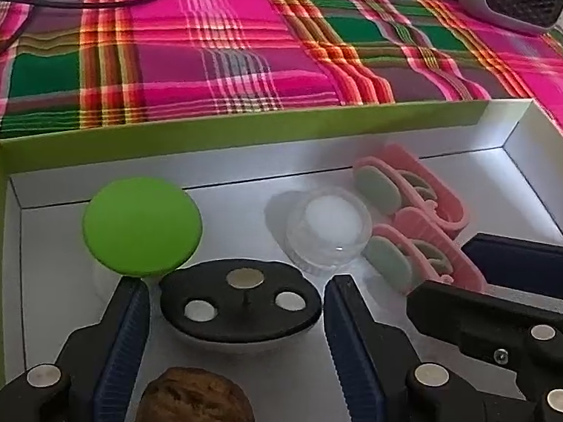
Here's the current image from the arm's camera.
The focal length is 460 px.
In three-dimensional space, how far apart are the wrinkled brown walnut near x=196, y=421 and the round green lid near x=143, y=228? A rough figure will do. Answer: 5 centimeters
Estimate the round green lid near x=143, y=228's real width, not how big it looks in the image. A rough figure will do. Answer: 3 centimeters
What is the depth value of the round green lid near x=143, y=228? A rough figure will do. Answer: 12 centimeters
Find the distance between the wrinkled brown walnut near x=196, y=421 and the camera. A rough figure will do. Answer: 10 centimeters
